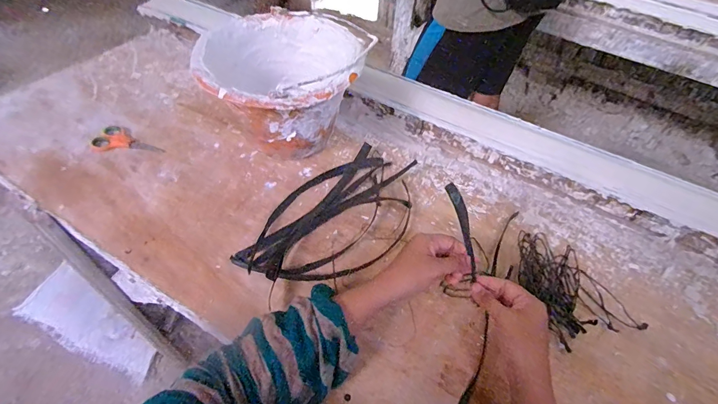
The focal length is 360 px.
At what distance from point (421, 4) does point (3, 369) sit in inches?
73.95

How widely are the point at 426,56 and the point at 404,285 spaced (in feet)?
3.18

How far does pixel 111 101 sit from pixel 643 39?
1449mm

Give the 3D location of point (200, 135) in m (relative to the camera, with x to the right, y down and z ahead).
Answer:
(-0.289, -0.121, 0.664)

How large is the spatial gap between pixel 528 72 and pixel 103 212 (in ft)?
7.77

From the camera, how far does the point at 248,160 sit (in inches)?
24.99

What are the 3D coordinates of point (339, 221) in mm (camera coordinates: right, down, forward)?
(-30, 30, 565)

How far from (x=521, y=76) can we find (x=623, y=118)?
24.19 inches

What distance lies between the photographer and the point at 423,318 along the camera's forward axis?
0.47m

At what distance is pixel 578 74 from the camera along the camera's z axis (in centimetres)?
215.2

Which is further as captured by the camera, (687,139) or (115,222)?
(687,139)

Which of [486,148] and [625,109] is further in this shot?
[625,109]

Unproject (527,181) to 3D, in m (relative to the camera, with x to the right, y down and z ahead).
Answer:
(0.301, -0.036, 0.647)

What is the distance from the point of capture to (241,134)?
2.218 ft

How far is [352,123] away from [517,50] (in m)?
0.77

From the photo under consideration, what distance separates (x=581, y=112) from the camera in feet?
7.02

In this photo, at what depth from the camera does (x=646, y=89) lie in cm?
202.0

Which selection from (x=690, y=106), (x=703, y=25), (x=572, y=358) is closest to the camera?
(x=572, y=358)

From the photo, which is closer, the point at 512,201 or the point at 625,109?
the point at 512,201

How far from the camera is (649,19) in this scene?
1.12 metres

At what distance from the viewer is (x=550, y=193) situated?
63.5cm

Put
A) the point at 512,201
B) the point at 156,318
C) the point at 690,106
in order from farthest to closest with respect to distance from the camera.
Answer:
the point at 690,106
the point at 156,318
the point at 512,201

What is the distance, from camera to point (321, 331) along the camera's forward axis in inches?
15.22
